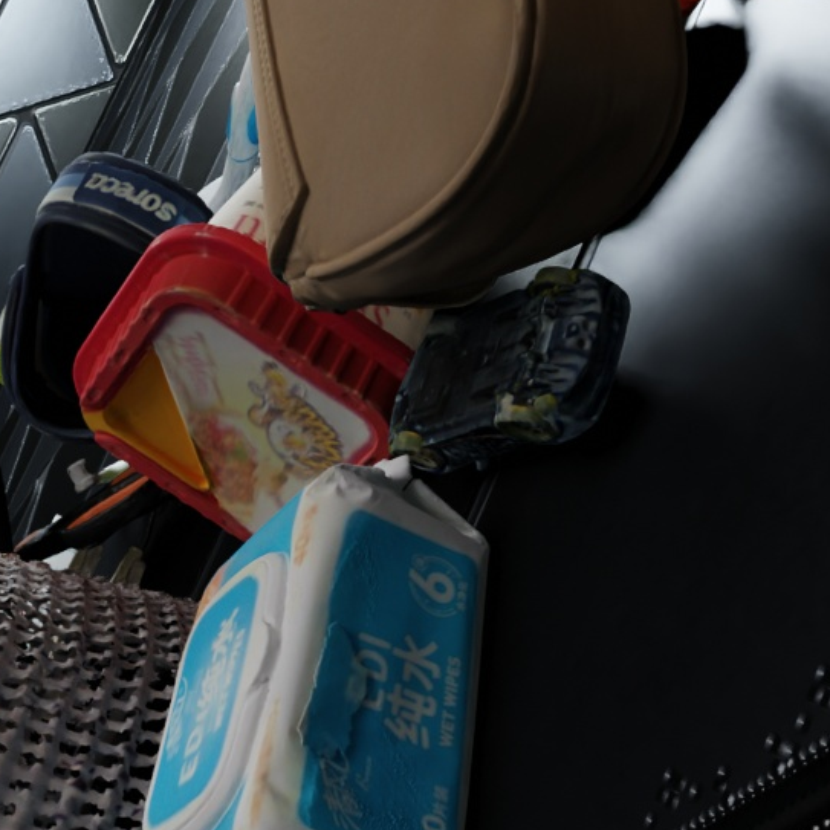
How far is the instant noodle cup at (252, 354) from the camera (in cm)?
52.7
